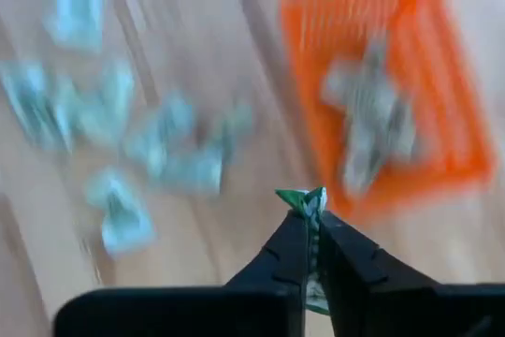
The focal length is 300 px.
[INFO] TCP to the small orange perforated plastic bin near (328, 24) along tool axis: 158 millimetres
[INFO] jaw alignment to the small orange perforated plastic bin: 23 millimetres right, 78 millimetres up
